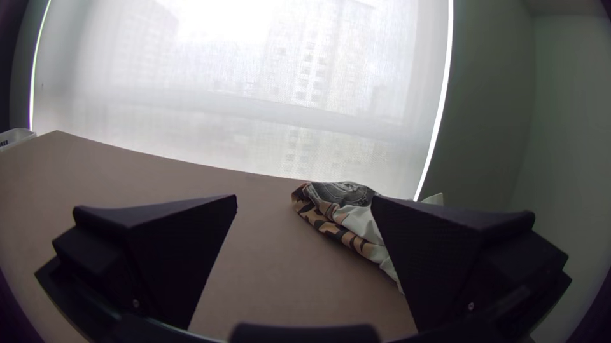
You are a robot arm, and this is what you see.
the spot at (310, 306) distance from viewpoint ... 0.199 m
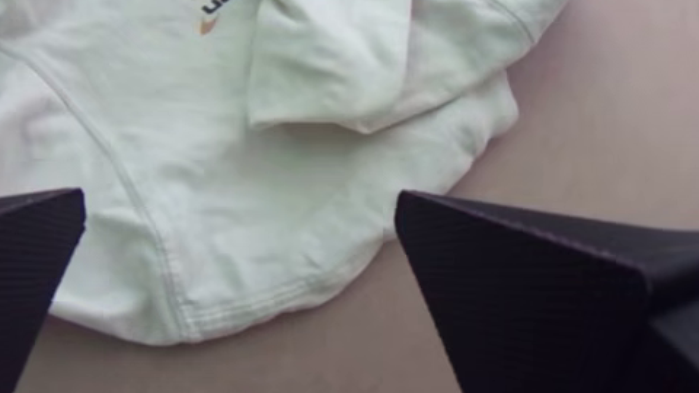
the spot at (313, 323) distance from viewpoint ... 0.219 m
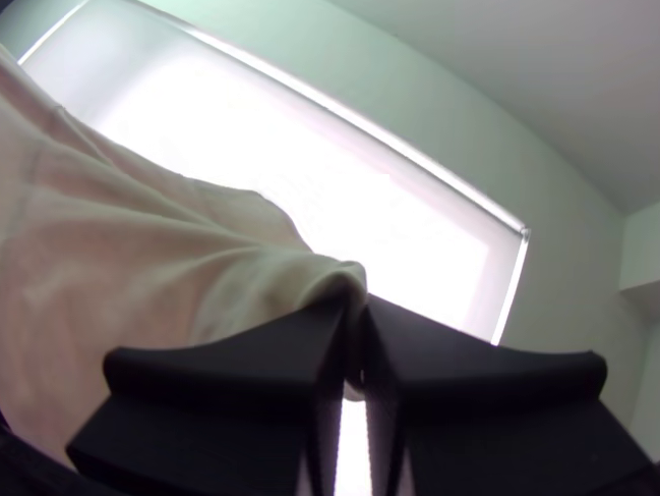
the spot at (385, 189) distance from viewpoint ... 1.010 m
